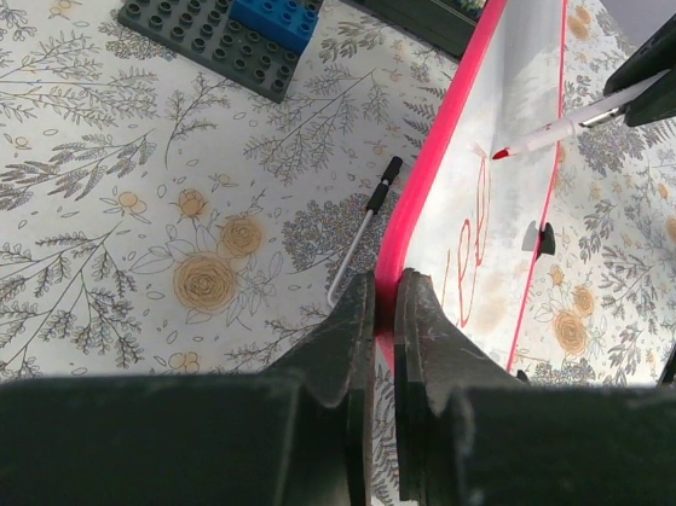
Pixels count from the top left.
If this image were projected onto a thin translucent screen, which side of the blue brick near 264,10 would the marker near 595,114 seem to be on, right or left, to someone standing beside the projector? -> right
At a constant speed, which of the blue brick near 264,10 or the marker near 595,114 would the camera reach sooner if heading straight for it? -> the marker
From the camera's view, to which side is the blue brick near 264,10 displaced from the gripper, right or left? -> left
